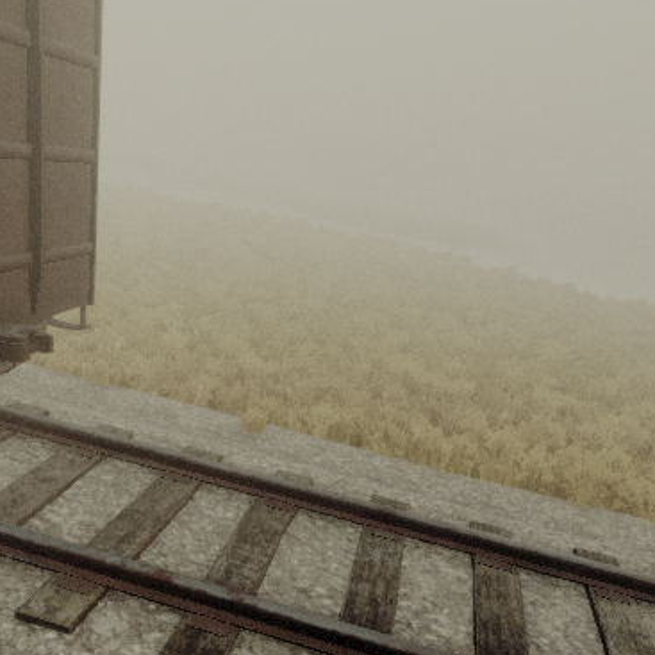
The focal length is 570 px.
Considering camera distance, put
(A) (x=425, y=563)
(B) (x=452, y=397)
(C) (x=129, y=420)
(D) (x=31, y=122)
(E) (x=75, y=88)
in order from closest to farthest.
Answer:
(A) (x=425, y=563) < (D) (x=31, y=122) < (E) (x=75, y=88) < (C) (x=129, y=420) < (B) (x=452, y=397)

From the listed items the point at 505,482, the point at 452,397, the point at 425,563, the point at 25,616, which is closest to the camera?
the point at 25,616

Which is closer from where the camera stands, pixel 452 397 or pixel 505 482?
pixel 505 482

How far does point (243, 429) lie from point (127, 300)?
6929mm

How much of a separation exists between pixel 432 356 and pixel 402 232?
29591 mm

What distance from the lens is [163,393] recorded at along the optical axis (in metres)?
8.46

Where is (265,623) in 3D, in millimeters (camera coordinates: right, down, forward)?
(-421, 2014, 3710)

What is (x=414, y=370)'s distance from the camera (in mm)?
10122

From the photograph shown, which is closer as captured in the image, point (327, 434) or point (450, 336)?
point (327, 434)

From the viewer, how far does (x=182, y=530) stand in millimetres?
4646

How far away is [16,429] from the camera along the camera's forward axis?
5639mm

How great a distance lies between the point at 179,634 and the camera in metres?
3.55

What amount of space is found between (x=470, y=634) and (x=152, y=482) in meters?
3.01

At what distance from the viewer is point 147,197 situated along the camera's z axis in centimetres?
3093

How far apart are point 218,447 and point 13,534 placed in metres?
2.43

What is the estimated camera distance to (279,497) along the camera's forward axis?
17.1ft

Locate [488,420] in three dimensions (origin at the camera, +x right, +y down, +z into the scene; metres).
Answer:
(2.66, 1.57, 9.30)

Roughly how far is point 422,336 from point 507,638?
8.93 m

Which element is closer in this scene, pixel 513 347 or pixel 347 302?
pixel 513 347

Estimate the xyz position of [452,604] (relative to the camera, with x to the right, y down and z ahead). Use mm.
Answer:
(987, 2189, 4304)

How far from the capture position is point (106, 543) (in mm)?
4274
